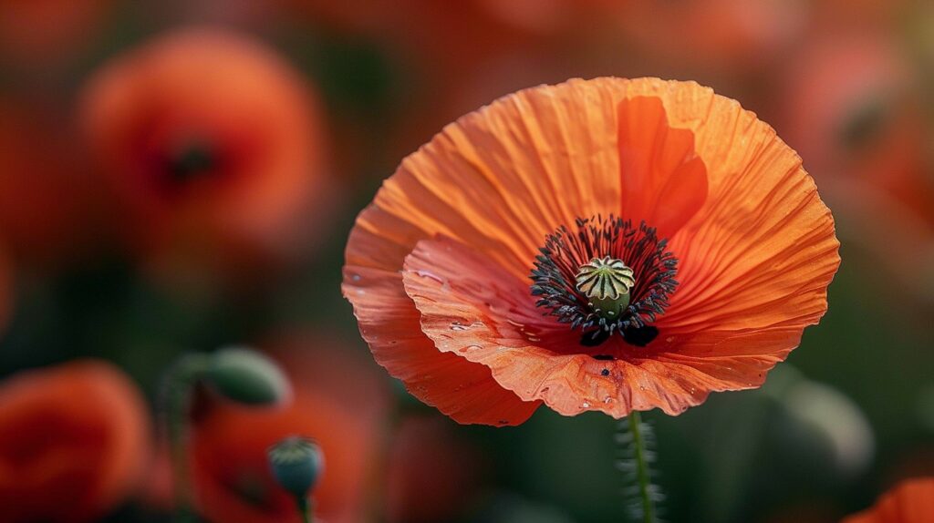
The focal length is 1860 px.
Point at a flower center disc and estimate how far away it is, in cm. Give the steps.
Location: (606, 279)
Opposite edges: (534, 268), (672, 290)
Size in pixels = sqrt((672 - 534)^2 + (290 - 268)^2) = 140 px
Actual size ≈ 2.3 cm
Distance from the camera = focal length * actual size / size in pixels = 1860 * 2.3 / 140 = 30.6 cm
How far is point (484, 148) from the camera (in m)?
0.30
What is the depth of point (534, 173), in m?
0.30
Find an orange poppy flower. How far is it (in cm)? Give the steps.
Location: (600, 253)
Opposite edges: (343, 287), (832, 220)
Size in pixels = sqrt((832 - 343)^2 + (287 - 220)^2) = 494 px
Actual size ≈ 7.8 cm
Distance from the camera = focal length * actual size / size in pixels = 1860 * 7.8 / 494 = 29.4 cm
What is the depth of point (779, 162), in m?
0.28
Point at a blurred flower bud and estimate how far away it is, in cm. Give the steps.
Location: (246, 376)
Opposite edges: (207, 364), (290, 392)
Size in pixels = sqrt((290 - 207)^2 + (392 - 364)^2) = 88 px
Actual size ≈ 1.5 cm
Distance from the camera = focal length * actual size / size in pixels = 1860 * 1.5 / 88 = 31.7 cm
